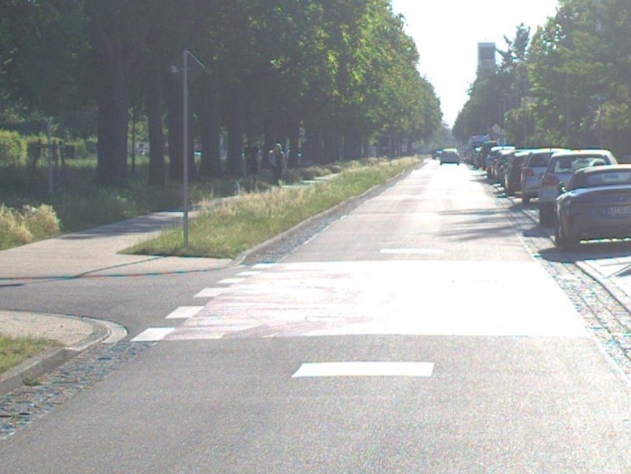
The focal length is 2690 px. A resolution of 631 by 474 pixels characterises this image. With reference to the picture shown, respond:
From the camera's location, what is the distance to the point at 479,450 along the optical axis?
45.5 ft

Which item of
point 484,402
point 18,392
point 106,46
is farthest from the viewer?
point 106,46

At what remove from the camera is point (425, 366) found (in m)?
19.3

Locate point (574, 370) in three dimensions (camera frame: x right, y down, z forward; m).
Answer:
(1.83, 0.94, 18.98)

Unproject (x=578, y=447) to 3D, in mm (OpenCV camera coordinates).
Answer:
(1374, 1093, 14001)

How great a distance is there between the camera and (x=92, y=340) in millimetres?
21851

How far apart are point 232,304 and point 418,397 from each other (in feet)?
31.9

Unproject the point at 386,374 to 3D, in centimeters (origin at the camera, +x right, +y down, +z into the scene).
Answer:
(49, 94, 1852)

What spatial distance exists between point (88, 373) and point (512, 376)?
3185 mm

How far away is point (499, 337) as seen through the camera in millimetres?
22006

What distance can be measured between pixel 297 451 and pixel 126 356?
24.1 feet

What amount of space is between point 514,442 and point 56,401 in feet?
12.9

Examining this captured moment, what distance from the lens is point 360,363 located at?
64.3 feet

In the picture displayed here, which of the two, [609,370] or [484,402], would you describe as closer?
[484,402]

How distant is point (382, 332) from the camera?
22.6m

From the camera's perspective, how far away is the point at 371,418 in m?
15.5

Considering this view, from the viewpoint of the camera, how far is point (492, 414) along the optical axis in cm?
1576

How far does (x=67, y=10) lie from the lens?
2008 inches

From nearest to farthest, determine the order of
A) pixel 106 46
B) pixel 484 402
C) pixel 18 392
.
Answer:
pixel 484 402 < pixel 18 392 < pixel 106 46

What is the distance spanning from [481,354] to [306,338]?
2115 mm

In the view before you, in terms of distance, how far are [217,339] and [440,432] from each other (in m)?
7.72
